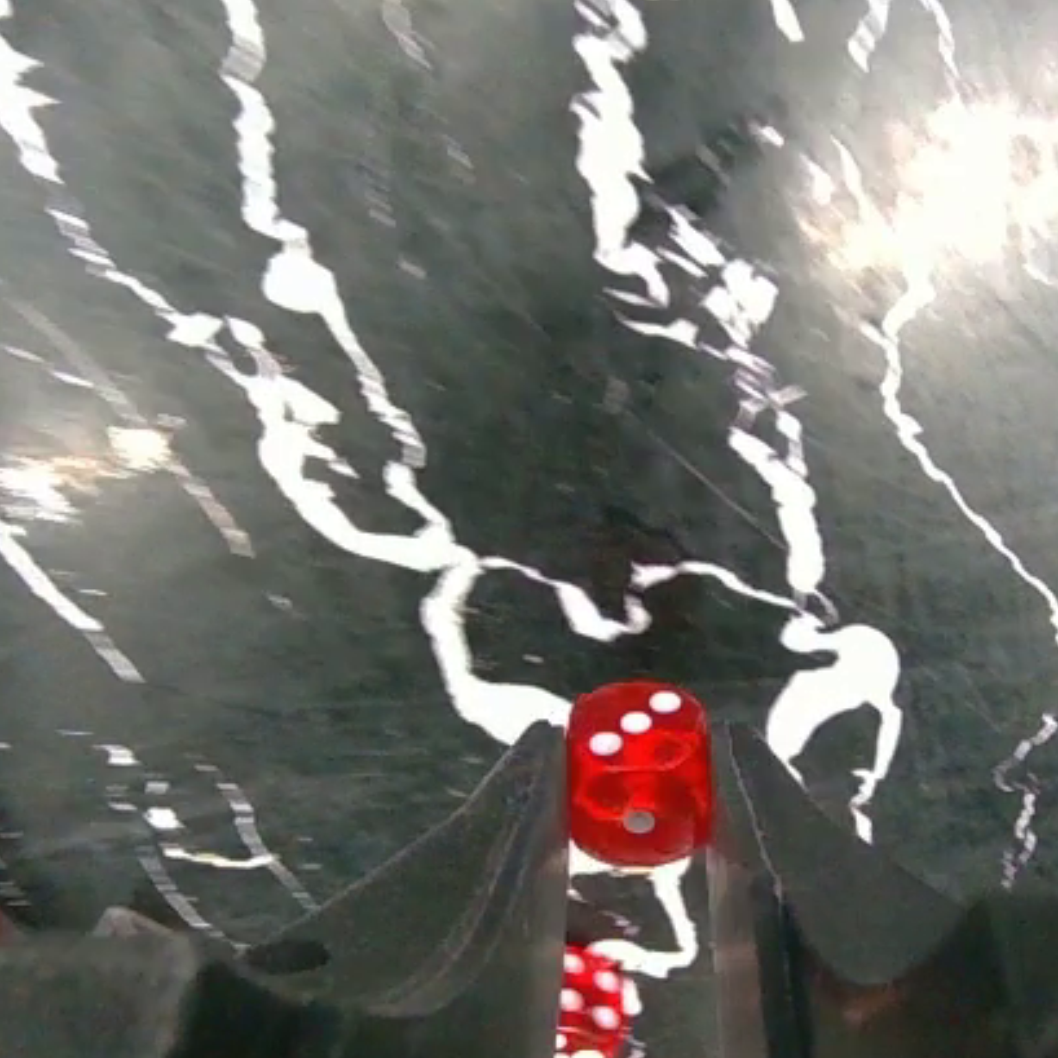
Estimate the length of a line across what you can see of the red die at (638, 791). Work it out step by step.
Physical size: about 2.2 cm
Opposite edges: (638, 684), (638, 865)
Size in the image = 865 - 684 = 181 px
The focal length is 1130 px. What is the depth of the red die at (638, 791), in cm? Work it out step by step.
Distance = focal length * physical size / size in the image = 1130 * 2.2 / 181 = 13.7 cm
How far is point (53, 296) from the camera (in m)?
0.14
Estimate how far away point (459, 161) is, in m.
0.13
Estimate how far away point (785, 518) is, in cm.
15.3
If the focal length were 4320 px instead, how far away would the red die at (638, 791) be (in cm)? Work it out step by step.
Distance = focal length * physical size / size in the image = 4320 * 2.2 / 181 = 52.5 cm
